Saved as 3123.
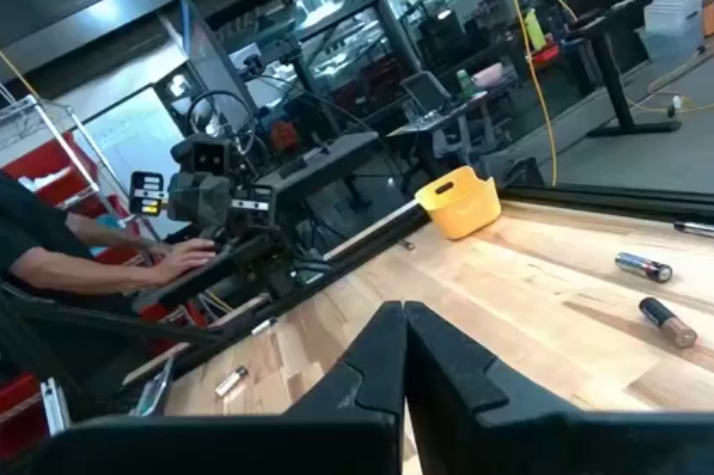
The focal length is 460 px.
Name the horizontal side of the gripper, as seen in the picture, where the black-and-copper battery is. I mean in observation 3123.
right
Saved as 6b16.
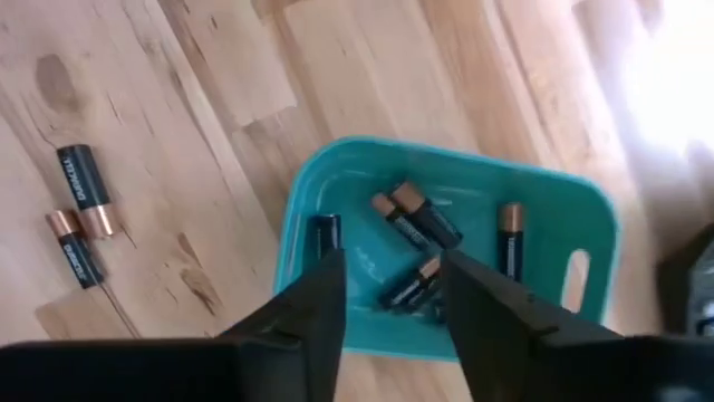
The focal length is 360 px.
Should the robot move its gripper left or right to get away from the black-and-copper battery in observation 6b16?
right
